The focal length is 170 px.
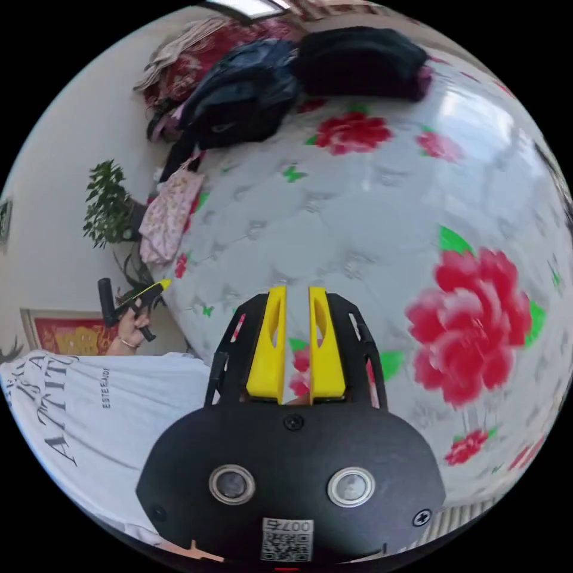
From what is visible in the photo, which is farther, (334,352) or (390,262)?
(390,262)

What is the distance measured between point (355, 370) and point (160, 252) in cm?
58.7

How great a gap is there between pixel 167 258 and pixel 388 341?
587 millimetres

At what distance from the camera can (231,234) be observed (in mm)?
318

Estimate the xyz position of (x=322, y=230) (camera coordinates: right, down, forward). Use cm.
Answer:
(4.8, -8.6, 21.8)

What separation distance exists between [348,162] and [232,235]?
0.248 m

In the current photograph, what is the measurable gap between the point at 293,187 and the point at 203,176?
1.243 ft

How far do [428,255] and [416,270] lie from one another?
0.078 ft

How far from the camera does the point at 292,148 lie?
10.18 inches

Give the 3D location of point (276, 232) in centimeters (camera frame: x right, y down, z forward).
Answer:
(-1.8, -9.7, 25.8)

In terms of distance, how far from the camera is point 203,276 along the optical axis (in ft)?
1.168

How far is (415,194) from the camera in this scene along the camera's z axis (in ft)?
0.507

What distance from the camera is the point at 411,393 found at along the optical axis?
0.140m

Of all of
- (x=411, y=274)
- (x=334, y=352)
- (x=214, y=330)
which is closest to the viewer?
(x=334, y=352)

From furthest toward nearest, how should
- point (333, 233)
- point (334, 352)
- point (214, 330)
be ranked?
point (214, 330) > point (333, 233) > point (334, 352)

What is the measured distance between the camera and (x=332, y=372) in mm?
64

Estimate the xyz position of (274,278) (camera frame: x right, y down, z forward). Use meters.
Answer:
(-0.019, -0.022, 0.250)

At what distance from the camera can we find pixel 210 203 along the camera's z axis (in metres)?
0.378

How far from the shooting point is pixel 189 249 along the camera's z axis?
41.1 cm

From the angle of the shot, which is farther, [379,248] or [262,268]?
[262,268]

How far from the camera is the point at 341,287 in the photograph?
19.7 cm

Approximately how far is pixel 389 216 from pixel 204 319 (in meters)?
0.385

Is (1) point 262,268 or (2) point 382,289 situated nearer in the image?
(2) point 382,289
